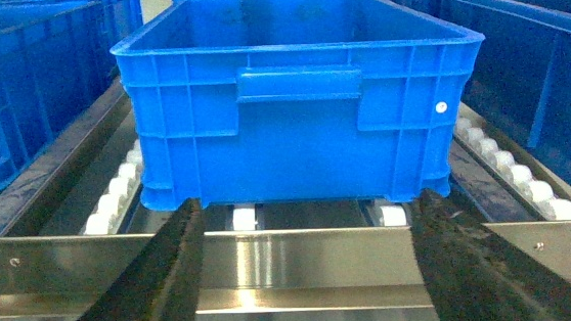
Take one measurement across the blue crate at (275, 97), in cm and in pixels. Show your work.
Physical size ≈ 29.2 cm
Edges: (133, 103), (460, 91)
Apparent size = sqrt((460 - 133)^2 + (103 - 91)^2) = 327 px
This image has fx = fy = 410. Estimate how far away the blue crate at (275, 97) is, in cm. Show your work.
Distance from the camera = focal length * physical size / apparent size = 410 * 29.2 / 327 = 36.6 cm
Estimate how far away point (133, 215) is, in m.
0.470
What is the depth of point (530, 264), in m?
0.072
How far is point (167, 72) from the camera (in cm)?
35.0
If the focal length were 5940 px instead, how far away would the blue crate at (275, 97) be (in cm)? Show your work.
Distance from the camera = focal length * physical size / apparent size = 5940 * 29.2 / 327 = 530.4 cm
